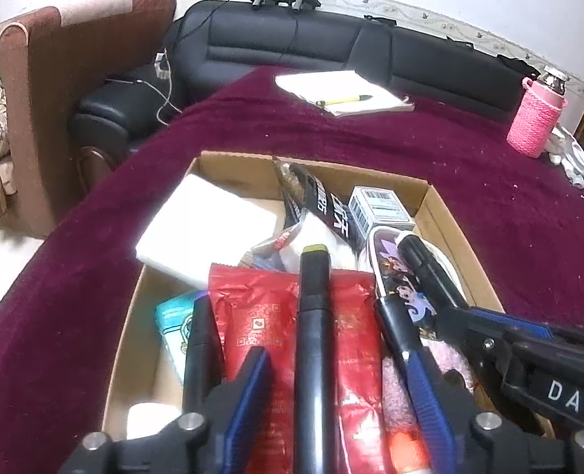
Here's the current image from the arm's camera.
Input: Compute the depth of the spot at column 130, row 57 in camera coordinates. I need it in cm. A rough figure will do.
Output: Approximately 126 centimetres
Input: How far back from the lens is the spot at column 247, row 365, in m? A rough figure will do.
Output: Approximately 0.11 metres
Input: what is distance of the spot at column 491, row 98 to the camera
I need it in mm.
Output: Approximately 1324 millimetres
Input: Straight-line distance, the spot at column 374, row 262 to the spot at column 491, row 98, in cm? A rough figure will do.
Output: Approximately 159 centimetres
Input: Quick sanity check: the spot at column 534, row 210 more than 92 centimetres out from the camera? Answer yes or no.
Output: No
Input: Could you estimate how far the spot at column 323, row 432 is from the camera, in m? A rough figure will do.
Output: Approximately 0.10 metres
